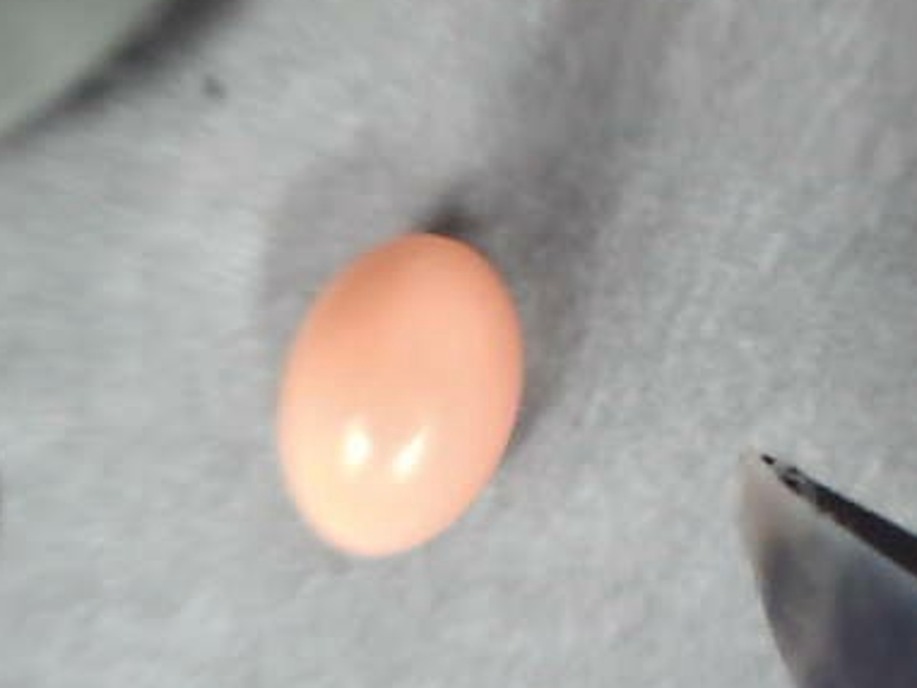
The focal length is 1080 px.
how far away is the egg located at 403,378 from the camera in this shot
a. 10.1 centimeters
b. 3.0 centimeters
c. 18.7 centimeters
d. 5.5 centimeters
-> c
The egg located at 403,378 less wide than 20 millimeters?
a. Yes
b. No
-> b
